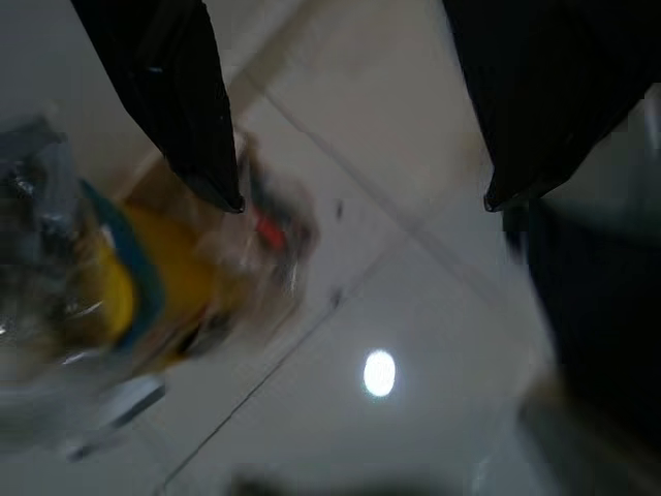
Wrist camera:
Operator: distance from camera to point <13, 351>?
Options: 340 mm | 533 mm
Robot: 340 mm
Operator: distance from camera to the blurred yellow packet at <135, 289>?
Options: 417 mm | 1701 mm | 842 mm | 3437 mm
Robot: 417 mm
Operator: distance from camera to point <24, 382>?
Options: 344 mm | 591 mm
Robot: 344 mm
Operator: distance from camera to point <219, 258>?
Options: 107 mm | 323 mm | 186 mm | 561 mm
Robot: 561 mm
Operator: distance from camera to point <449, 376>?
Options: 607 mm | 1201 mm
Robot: 607 mm
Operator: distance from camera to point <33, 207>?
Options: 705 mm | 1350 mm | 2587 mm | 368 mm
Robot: 368 mm
